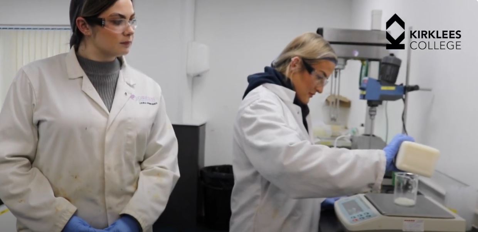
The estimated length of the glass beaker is 0.10 m.
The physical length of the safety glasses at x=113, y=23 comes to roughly 0.15 m.
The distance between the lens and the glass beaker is 1.42 m.
